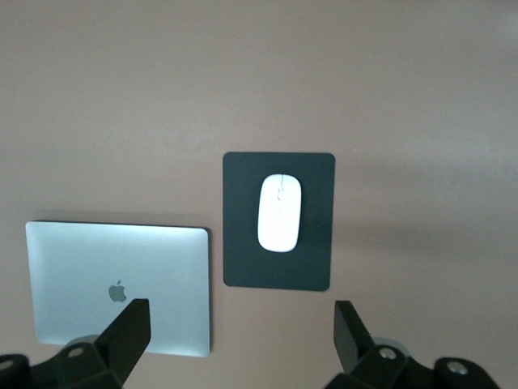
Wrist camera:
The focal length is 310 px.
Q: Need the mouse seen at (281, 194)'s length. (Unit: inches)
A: Approximately 4.4 inches
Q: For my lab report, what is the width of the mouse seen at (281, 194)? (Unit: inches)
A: Approximately 2.3 inches
